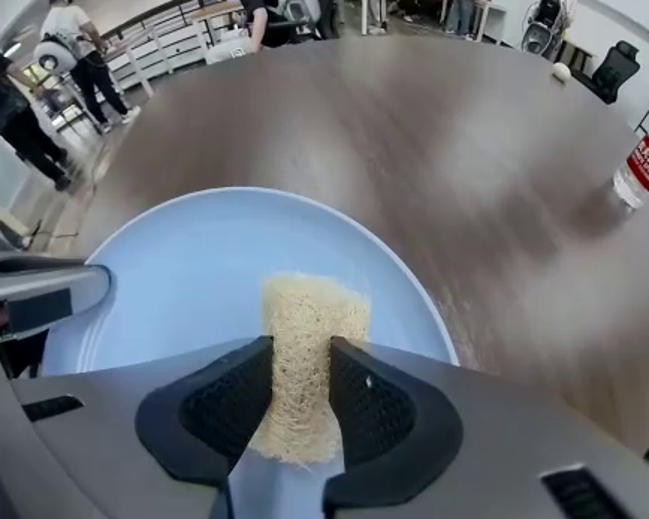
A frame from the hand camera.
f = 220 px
I want to know how far pixel (316, 234) is from the camera. Reply in plain English. Judging by eye, pixel (316, 234) is 13.9 cm from the camera.
depth of pixel (295, 106)
Reply in plain English. The distance from the camera to pixel (295, 106) is 24.0 cm.
How far does pixel (150, 53) lie from the point of view of this shot? Reply in plain English. Pixel (150, 53) lies at roughly 174.3 cm from the camera.
Give me the range from the camera to pixel (153, 269). Reply in plain English. Pixel (153, 269) lies at roughly 14.4 cm from the camera.
